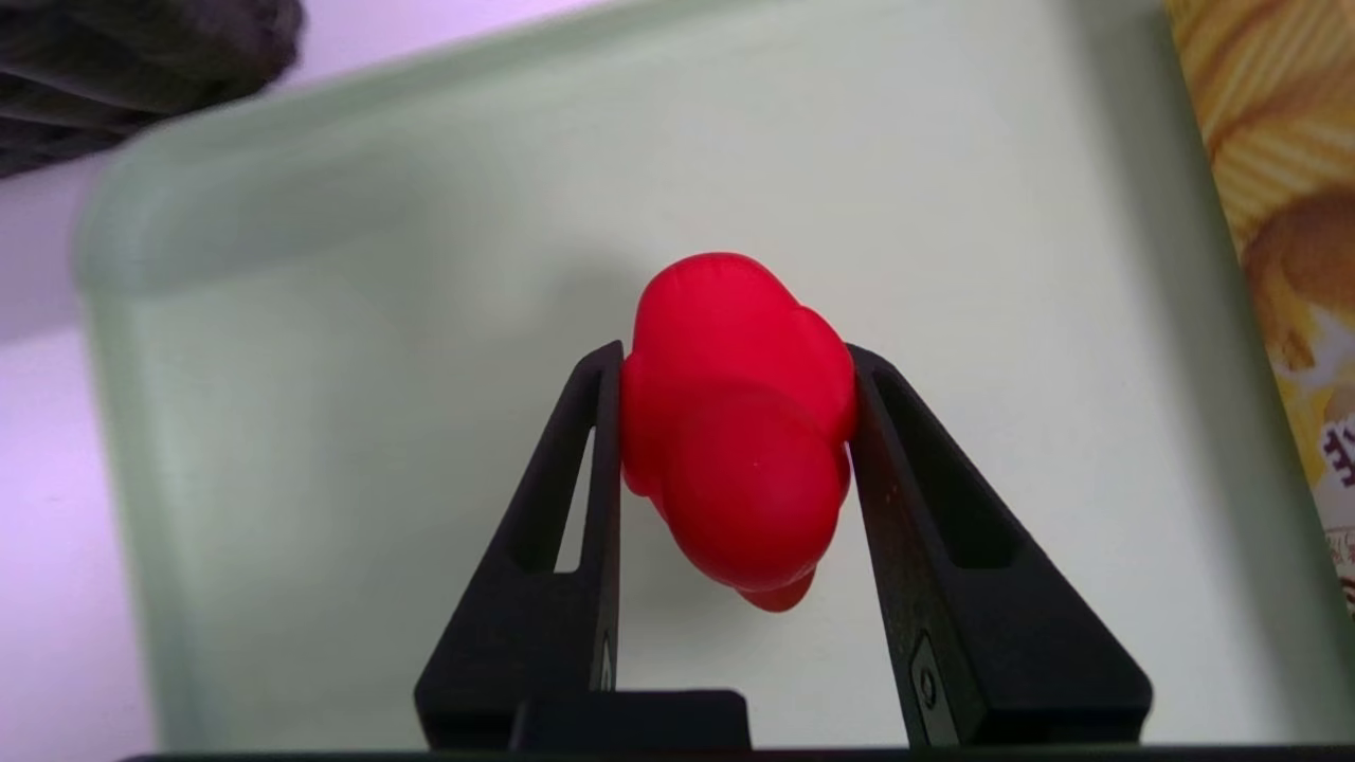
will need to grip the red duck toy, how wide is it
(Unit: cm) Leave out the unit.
4
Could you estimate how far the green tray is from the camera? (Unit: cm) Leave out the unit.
19
